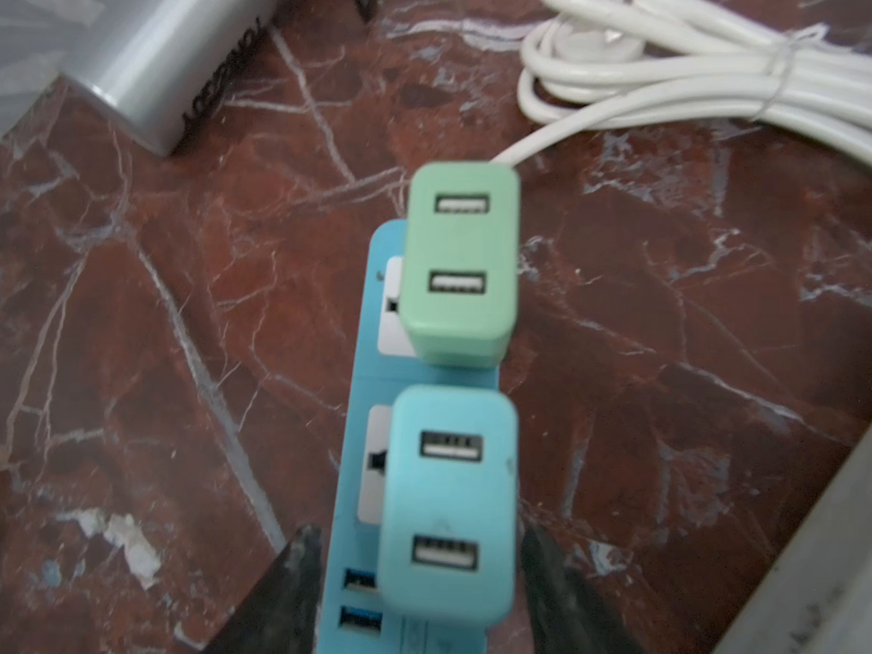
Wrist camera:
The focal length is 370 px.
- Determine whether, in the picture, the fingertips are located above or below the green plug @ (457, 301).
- below
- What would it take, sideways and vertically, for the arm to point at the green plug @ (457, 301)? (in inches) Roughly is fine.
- right by 0 inches, then up by 2 inches
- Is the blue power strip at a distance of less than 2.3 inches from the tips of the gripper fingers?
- yes
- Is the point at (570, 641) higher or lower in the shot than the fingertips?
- lower
